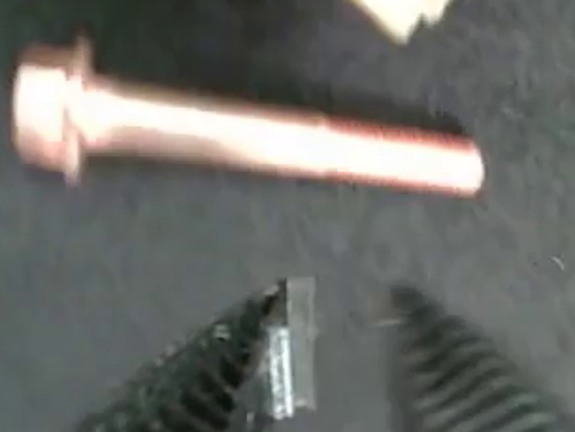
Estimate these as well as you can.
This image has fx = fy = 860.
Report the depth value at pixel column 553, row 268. roughly 150 millimeters
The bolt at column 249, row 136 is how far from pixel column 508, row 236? roughly 48 millimeters
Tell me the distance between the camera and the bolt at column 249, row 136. roughly 141 millimeters
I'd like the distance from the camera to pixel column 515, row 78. roughly 133 millimeters
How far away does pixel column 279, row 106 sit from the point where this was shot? roughly 138 millimeters
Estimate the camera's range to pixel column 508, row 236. roughly 147 millimeters
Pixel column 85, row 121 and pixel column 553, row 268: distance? roughly 83 millimeters
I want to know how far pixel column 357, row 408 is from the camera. roughly 166 millimeters
